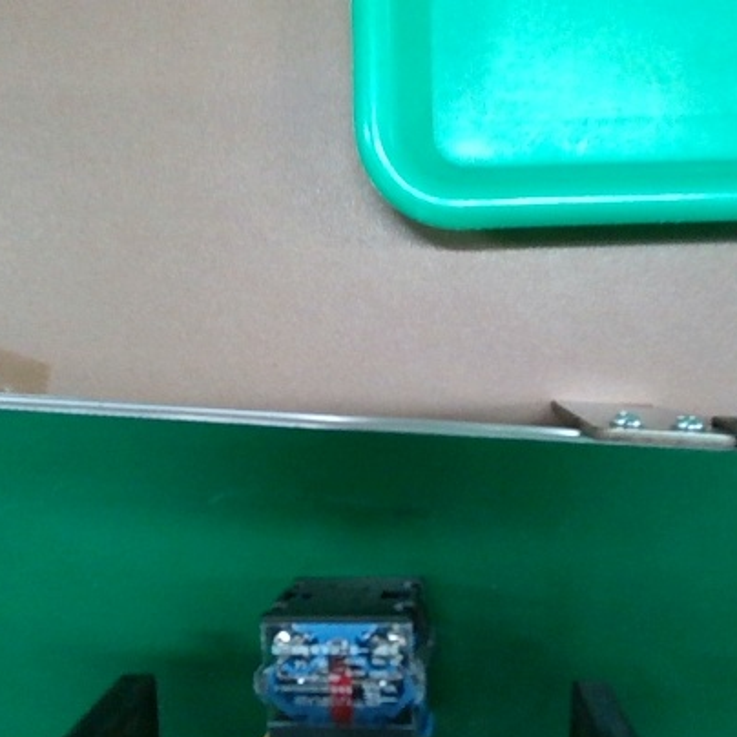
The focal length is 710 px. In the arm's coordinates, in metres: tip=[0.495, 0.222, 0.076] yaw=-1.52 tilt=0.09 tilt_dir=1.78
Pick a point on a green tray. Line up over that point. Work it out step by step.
Green tray: at (508, 110)
Going straight down, the gripper lands at: (370, 697)
Gap right in the image ≈ 0.036 m
Gap up in the image ≈ 0.153 m
Image right, in the arm's axes = (cos(yaw), sin(yaw)) = (cos(-1.52), sin(-1.52)) = (0.051, -0.999)
Image up, in the arm's axes = (-sin(yaw), cos(yaw)) = (0.999, 0.051)
Move = gap right × image right + gap up × image up = 0.036 × (0.051, -0.999) + 0.153 × (0.999, 0.051) = (0.155, -0.028) m
New position = tip + move = (0.495, 0.222) + (0.155, -0.028) = (0.650, 0.194) m
Distance to move = √(0.155² + (-0.028)²) = 0.158 m
Lined up before moving (within 0.02 m)? 0.158 ≥ 0.02, so no
